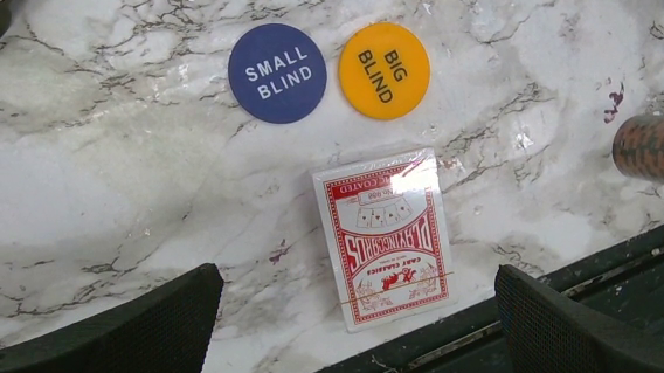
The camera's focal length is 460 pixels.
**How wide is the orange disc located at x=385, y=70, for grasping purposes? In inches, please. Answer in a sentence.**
The orange disc located at x=385, y=70 measures 1.9 inches across.

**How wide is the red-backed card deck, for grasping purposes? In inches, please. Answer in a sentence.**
The red-backed card deck measures 2.5 inches across.

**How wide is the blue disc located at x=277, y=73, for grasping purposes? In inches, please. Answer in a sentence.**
The blue disc located at x=277, y=73 measures 1.9 inches across.

